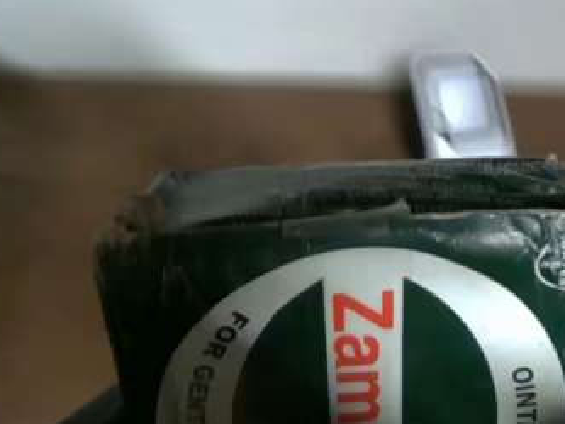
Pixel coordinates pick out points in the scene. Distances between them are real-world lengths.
Query: From the point at (165, 263), how far is the point at (309, 295)?
Result: 1.7 cm
Query: depth from camera for the point at (292, 202)
Result: 6.9 cm
Query: what depth is the point at (85, 155) at
Result: 53.0 cm
